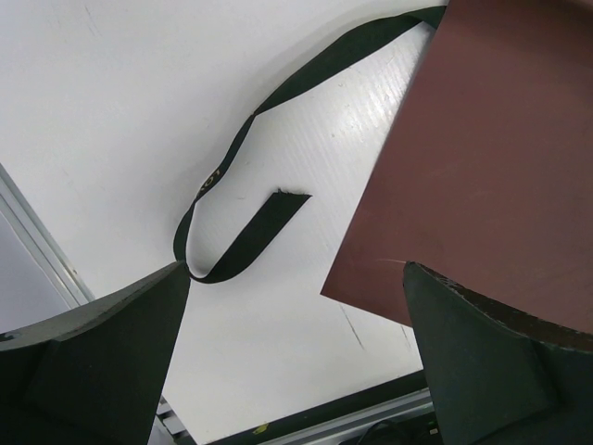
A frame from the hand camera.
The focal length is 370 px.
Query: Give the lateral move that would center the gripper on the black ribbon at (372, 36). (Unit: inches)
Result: right by 2.5 inches
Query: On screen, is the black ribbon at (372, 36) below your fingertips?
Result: no
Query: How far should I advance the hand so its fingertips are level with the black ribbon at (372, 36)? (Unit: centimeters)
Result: 18.1 centimeters
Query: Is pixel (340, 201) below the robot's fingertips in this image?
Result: no
